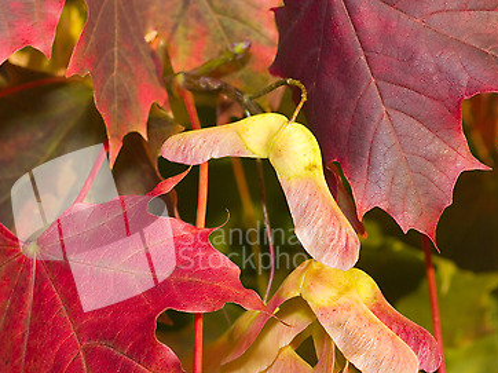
Query: Of the maple seed pod at pixel (290,175) and the leaf stem at pixel (92,175), which one is farther from the camera?
Result: leaf stem
